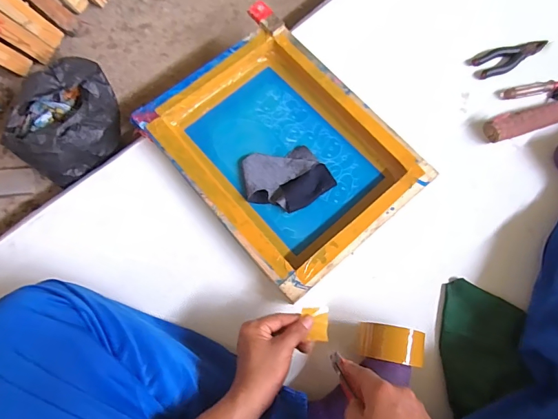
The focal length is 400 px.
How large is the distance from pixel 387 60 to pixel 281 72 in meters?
0.20

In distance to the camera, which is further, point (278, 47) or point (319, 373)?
point (278, 47)

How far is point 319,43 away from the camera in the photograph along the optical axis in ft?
2.49

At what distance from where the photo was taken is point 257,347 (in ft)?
1.59

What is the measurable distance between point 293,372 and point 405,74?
0.56m

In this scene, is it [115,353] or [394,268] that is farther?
[394,268]

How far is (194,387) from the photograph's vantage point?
0.49 meters

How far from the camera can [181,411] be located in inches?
18.95

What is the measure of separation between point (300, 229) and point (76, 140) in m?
0.40

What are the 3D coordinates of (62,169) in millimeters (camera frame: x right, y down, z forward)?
(-380, -69, 697)

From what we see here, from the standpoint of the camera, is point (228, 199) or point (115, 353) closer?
point (115, 353)

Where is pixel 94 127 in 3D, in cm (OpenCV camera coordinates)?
(-32.0, -14.1, 68.7)

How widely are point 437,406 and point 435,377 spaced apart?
0.120 ft

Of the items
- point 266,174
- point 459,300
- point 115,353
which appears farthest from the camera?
point 266,174

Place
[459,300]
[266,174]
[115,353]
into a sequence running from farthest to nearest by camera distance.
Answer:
[266,174] > [459,300] > [115,353]

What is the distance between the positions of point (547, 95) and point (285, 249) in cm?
52.8

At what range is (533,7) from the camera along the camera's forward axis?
0.75 meters

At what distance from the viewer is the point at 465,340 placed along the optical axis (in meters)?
0.57

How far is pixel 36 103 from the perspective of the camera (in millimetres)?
666

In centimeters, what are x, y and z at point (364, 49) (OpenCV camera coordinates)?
(16.3, -30.6, 76.0)

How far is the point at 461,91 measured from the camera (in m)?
0.71

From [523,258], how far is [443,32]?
17.03 inches

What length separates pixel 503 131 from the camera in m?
0.66
